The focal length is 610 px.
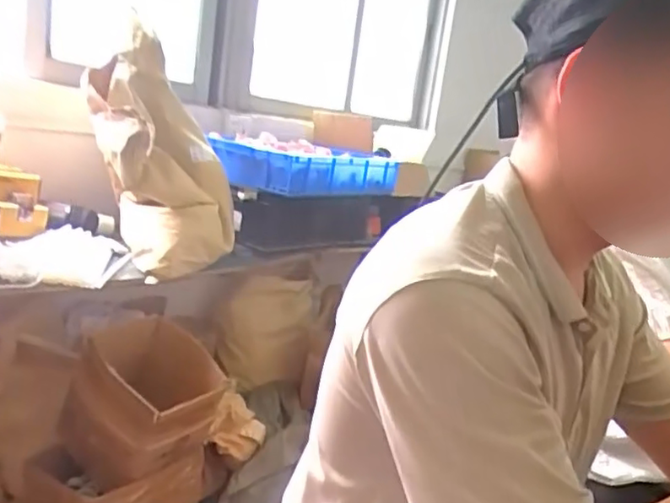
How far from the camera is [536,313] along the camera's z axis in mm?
484

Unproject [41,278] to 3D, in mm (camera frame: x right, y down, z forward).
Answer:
(-607, 57, 1272)

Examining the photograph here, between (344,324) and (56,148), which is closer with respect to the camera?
(344,324)

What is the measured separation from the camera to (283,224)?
6.133 ft

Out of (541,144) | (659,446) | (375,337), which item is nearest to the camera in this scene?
(375,337)

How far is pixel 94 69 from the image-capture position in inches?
57.46

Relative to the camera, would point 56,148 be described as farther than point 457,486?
Yes

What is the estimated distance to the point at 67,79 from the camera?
4.926 ft

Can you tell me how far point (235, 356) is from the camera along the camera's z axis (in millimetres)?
2045

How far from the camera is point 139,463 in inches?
53.70

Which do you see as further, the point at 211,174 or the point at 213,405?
the point at 211,174

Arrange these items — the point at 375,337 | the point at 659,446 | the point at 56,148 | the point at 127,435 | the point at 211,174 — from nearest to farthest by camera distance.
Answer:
the point at 375,337 < the point at 659,446 < the point at 127,435 < the point at 211,174 < the point at 56,148

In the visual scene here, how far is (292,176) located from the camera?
5.279 feet

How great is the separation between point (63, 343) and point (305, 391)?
2.555 feet

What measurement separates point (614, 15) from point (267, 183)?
120.3 cm

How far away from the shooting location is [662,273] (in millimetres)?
934

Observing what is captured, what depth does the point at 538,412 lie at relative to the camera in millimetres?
437

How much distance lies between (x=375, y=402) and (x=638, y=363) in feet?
1.198

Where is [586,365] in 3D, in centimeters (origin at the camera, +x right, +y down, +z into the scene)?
(24.3, 11.0, 59.3)

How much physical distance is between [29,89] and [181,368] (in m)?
0.822

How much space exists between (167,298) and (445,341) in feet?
5.475

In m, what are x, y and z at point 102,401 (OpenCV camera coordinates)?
(-0.505, 0.326, 1.337)

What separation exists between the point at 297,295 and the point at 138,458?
0.890m
